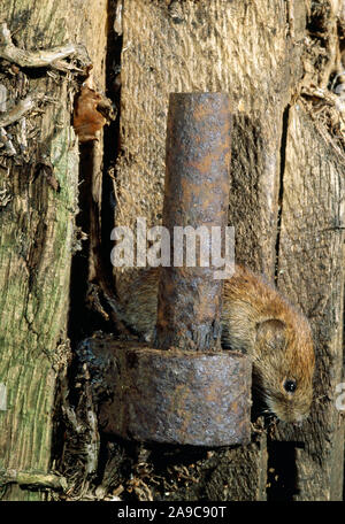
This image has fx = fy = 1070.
<question>Does the rusty metal bolt near (184, 310) surpass 2cm in width? True or false?</question>
<answer>true</answer>
<question>The corroded metal washer — real length? Reply in plain English.</question>
<answer>The longest side of the corroded metal washer is approximately 4.3cm.</answer>
<question>how far is the rusty metal bolt near (184, 310) from the corroded metal washer near (173, 394) in real life
Reply in plain English.</question>
<answer>The vector from the corroded metal washer near (173, 394) to the rusty metal bolt near (184, 310) has a length of 2.3cm.</answer>
<question>What length does the rusty metal bolt near (184, 310) have? Reply in plain English.</question>
<answer>Physically, the rusty metal bolt near (184, 310) is about 9.3cm in length.</answer>
